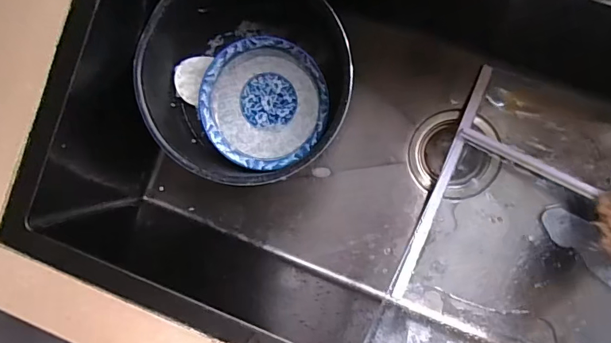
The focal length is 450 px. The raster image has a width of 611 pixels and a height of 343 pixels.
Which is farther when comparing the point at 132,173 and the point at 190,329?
the point at 132,173

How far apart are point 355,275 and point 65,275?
33.2 cm

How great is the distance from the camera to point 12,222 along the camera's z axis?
426mm

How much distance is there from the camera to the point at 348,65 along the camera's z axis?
464 millimetres

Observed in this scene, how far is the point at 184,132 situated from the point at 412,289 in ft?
1.14

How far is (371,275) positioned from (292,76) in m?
0.27

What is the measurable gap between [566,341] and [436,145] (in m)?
0.29

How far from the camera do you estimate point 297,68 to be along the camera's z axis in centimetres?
54.0

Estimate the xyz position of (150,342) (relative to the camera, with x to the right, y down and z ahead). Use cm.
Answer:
(-14.0, 15.4, 40.7)

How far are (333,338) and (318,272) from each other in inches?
6.01

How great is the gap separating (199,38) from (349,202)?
0.29 meters

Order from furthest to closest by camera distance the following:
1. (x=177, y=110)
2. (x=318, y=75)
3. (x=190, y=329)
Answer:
1. (x=177, y=110)
2. (x=318, y=75)
3. (x=190, y=329)

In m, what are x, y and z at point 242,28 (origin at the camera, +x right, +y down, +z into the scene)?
(-0.082, -0.186, 0.587)

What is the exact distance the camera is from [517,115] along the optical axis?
1.830 feet

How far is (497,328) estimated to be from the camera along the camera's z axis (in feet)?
1.83

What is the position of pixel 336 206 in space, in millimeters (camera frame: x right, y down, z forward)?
(41, 46, 596)

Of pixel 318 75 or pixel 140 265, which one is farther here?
pixel 140 265

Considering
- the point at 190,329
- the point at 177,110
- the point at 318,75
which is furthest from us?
the point at 177,110

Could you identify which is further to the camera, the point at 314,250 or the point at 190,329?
the point at 314,250

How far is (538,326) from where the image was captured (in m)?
0.56

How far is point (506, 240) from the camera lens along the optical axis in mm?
562

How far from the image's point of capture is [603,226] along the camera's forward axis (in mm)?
482

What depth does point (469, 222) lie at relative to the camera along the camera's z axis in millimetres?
565
